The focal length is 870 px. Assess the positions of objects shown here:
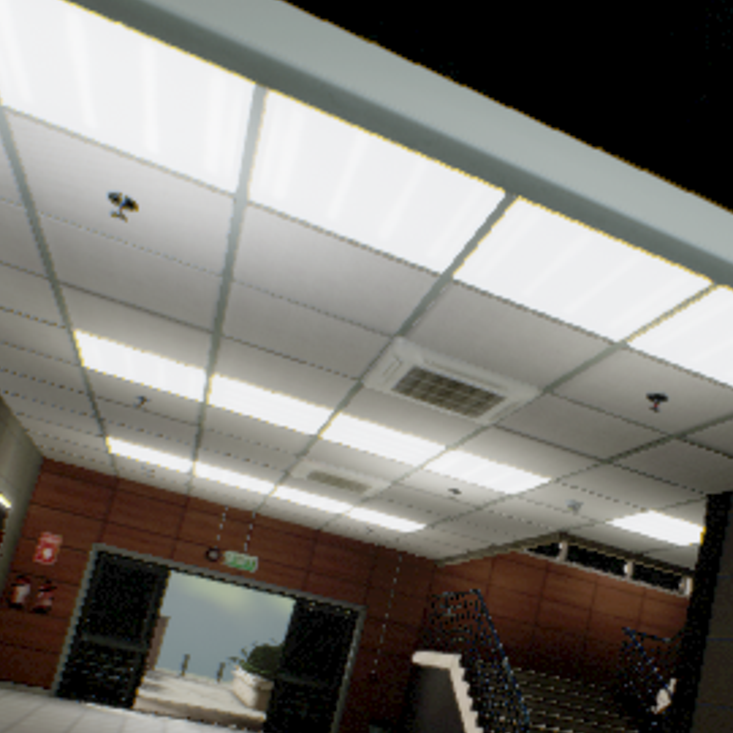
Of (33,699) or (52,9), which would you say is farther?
(33,699)

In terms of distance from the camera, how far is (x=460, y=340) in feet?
17.0

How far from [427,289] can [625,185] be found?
352 cm

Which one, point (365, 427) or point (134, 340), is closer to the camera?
point (134, 340)

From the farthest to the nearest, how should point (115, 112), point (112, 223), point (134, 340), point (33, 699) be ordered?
point (33, 699)
point (134, 340)
point (112, 223)
point (115, 112)

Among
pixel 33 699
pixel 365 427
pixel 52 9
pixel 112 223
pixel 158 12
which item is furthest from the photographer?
pixel 33 699

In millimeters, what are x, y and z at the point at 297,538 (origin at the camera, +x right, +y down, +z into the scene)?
(-1044, 2768, 13905)

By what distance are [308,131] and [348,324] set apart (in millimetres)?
1853

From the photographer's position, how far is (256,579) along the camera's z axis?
13.6 m

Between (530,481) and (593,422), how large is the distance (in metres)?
2.06

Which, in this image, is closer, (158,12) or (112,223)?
(158,12)

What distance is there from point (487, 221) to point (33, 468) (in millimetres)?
10518

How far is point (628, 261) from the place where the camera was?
3.84 m

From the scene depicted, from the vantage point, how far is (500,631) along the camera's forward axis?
14.1 meters

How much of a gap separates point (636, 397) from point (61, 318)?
414cm

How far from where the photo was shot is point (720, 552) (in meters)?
6.33

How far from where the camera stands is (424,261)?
4.41 meters

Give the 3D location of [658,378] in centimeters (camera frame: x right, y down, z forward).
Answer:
(168, 6, 488)

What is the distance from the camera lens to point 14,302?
681cm

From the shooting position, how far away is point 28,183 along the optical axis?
4891mm

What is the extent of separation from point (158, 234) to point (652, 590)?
41.4 feet

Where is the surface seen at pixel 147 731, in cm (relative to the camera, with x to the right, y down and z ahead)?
(-269, 454, 1070)

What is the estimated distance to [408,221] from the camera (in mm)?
4102
